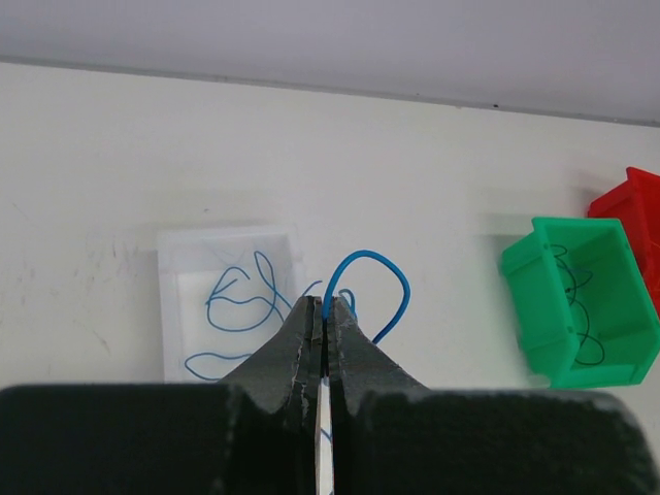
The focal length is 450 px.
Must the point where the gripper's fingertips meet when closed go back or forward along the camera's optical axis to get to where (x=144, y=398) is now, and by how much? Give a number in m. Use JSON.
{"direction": "back", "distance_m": 0.115}

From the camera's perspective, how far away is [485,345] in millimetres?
484

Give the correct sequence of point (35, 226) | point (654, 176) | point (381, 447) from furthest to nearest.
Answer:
point (654, 176) → point (35, 226) → point (381, 447)

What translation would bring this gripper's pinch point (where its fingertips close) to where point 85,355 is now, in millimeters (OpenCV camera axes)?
(-213, 74, 238)

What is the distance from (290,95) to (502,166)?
0.294 metres

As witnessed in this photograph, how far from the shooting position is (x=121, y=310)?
40.9 centimetres

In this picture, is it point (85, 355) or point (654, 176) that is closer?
point (85, 355)

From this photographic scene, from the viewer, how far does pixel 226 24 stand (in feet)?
1.626

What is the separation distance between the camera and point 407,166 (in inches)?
21.97

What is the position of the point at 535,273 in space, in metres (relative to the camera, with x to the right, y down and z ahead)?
(0.220, 0.028, 0.475)

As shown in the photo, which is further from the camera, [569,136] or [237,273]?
[569,136]

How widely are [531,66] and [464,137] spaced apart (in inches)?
5.37

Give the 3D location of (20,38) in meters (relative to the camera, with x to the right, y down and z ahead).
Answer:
(-0.333, -0.224, 0.478)

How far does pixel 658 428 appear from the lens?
49.3cm

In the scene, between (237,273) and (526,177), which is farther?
(526,177)

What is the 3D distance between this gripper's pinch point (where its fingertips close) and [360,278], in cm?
33.3

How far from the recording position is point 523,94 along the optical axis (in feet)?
2.136

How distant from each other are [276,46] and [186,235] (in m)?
0.283

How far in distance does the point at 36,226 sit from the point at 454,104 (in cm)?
54.3

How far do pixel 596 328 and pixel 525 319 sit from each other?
9.9 centimetres

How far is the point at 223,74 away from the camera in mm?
554

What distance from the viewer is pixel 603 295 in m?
0.511

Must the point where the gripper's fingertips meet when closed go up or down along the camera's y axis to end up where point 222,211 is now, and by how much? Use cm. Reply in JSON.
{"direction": "up", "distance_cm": 5.7}

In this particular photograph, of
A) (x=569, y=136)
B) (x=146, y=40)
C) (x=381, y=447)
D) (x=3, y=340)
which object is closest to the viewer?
(x=381, y=447)

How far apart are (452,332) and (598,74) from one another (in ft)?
1.472

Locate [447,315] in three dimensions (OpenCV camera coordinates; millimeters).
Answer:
(128, 74, 488)

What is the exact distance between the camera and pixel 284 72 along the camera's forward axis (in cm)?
56.4
